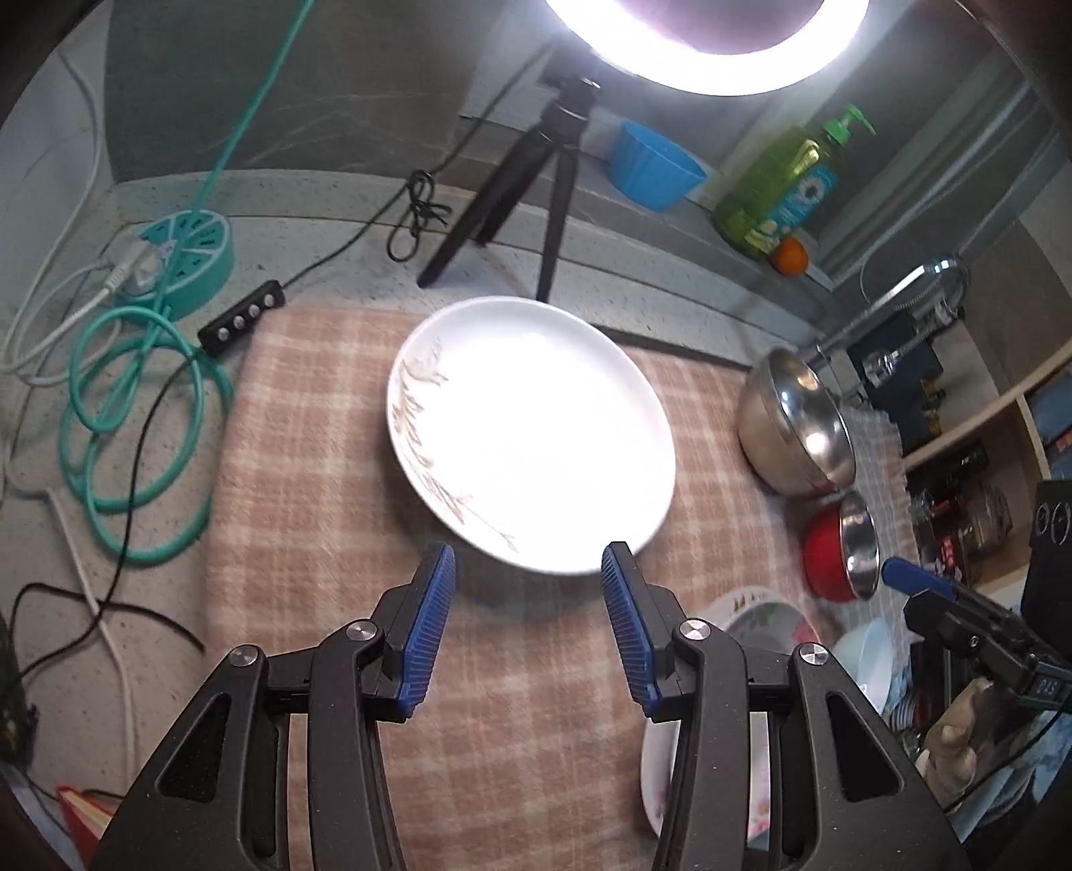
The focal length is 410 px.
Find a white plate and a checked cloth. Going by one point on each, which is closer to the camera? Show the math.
White plate: at (530, 429), depth ≈ 25.7 cm
Checked cloth: at (322, 470), depth ≈ 19.4 cm
Depths: 19.4 < 25.7
Closer: checked cloth
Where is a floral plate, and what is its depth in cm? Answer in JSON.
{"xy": [654, 771], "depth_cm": 16.1}
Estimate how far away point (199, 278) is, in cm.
20.9
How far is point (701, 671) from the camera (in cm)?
6.3
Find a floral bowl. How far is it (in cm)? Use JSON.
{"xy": [758, 610], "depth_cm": 22.0}
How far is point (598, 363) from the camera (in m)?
0.280
